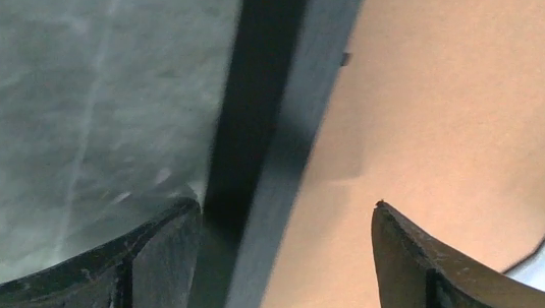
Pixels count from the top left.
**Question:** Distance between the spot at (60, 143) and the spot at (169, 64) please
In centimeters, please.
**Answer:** approx. 3.4 cm

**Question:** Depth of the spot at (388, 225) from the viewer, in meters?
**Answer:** approx. 0.118 m

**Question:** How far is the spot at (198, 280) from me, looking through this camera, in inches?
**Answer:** approx. 6.5 in

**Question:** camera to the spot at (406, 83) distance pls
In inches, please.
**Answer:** approx. 6.5 in

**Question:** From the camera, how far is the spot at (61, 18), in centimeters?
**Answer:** approx. 9.7 cm

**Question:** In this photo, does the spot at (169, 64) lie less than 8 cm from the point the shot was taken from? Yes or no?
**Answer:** no

